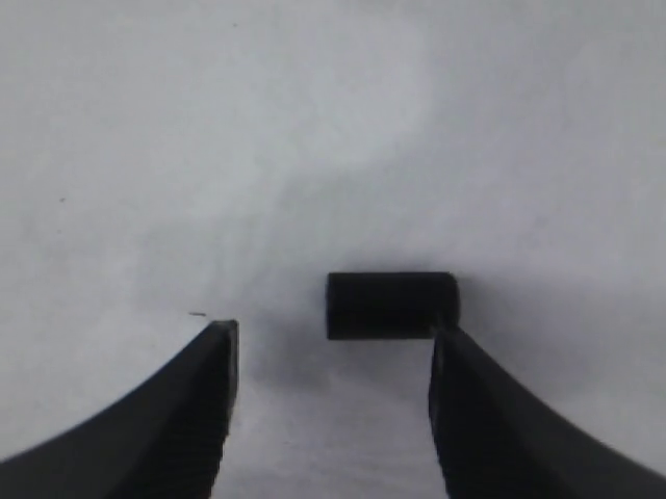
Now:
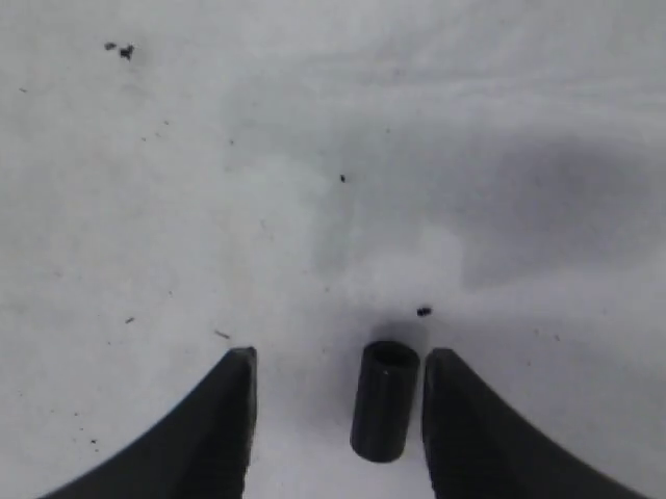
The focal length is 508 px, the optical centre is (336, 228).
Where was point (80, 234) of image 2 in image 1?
out of view
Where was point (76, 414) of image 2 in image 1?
out of view
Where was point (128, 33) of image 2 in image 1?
out of view
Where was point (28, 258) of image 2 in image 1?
out of view
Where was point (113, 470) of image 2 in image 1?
on the gripper
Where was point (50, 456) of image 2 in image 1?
out of view
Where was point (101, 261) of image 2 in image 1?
out of view
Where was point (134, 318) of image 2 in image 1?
out of view
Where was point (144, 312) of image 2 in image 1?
out of view
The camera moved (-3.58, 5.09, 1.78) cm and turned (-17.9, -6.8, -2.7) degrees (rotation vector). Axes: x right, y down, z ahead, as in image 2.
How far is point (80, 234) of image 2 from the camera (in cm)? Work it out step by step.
In image 1: out of view, so can't triangulate
Estimated depth ≈ 16.2 cm
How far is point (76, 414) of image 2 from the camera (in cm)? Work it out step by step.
In image 1: out of view, so can't triangulate
Estimated depth ≈ 18.6 cm
